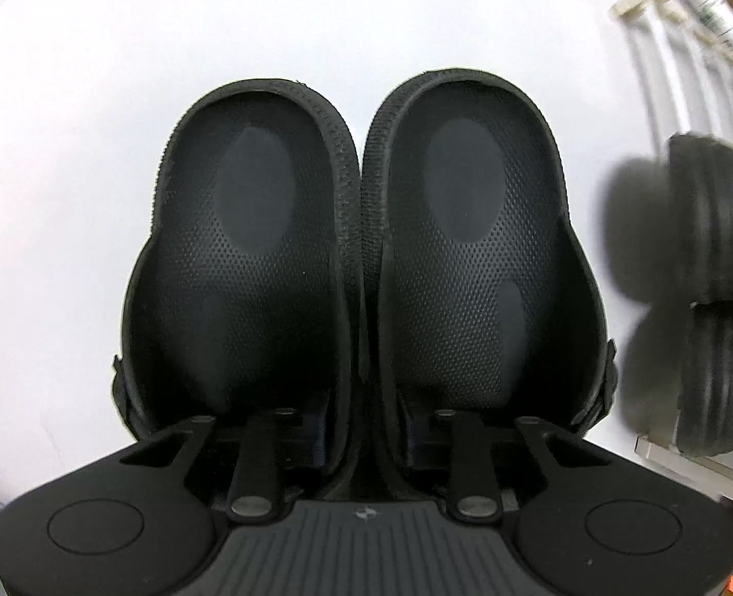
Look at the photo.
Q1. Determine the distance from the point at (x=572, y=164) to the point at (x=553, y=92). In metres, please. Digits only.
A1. 0.067

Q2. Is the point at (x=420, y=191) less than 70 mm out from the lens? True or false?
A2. False.

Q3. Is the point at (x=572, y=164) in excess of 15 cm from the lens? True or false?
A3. True.

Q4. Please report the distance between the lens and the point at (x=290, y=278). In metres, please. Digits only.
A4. 0.133

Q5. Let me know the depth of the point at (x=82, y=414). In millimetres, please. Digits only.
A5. 246

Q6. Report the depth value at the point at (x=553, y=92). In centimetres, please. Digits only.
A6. 27.0

